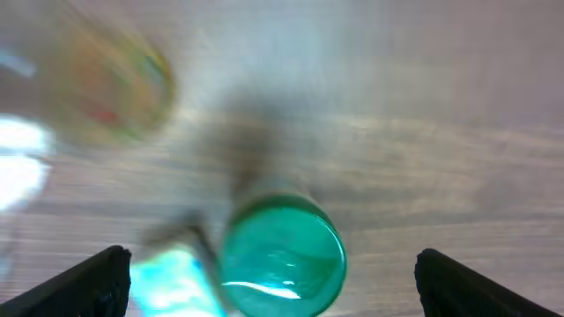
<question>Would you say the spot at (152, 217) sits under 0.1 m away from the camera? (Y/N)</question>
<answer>N</answer>
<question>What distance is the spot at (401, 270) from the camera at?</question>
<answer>24.3 cm</answer>
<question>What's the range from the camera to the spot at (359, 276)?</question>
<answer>24.1 cm</answer>
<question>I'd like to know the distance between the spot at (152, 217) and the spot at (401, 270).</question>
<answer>21.0 cm</answer>
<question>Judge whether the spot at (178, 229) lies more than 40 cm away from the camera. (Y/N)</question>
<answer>N</answer>
